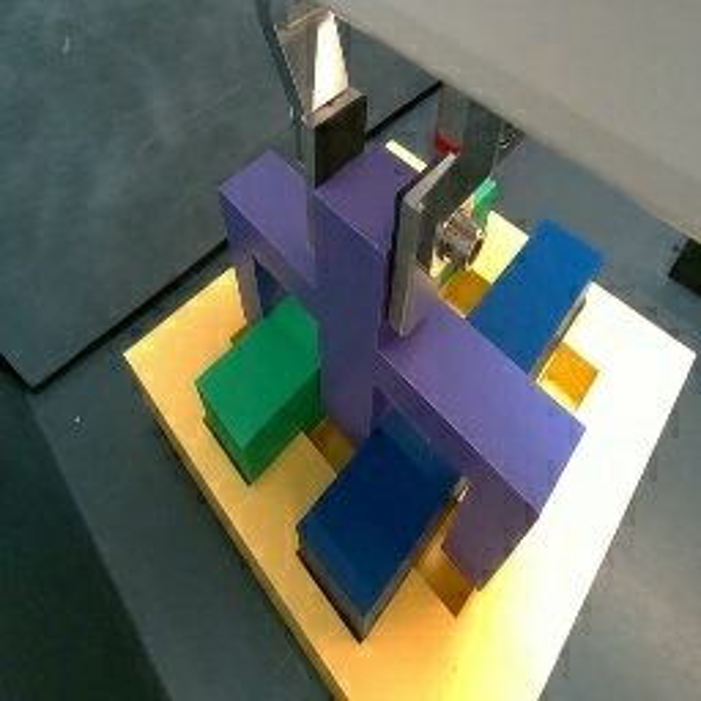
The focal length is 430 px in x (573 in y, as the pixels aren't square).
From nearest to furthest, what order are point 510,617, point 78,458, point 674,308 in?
point 510,617 < point 78,458 < point 674,308

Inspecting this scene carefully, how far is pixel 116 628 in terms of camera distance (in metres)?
0.209

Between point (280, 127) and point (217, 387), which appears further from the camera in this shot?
point (280, 127)

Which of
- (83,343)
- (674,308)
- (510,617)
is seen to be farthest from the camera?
(674,308)

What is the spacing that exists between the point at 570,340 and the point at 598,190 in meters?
0.220

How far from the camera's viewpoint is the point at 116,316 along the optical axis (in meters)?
0.310

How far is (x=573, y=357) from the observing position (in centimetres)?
24.3

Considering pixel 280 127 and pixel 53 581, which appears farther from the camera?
pixel 280 127

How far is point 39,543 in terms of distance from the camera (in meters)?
0.201

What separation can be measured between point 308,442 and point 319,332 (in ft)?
0.183

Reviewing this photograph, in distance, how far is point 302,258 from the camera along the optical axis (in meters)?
0.169

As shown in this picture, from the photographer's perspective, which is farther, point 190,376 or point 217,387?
point 190,376

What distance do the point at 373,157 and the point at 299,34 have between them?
3.8cm

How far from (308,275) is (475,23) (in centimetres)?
10.8

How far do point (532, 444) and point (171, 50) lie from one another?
1.098ft

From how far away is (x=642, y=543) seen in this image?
9.59 inches

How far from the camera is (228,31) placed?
34.9 cm

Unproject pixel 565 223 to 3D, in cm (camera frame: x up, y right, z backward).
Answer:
(8.7, 19.8, -37.8)

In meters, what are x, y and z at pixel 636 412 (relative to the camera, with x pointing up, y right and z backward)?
(-0.023, 0.153, -0.221)

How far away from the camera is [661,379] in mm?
231

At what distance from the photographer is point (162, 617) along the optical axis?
0.732ft

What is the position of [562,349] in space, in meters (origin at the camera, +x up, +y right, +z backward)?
(0.002, 0.127, -0.246)

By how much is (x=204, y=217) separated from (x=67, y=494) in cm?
17.7
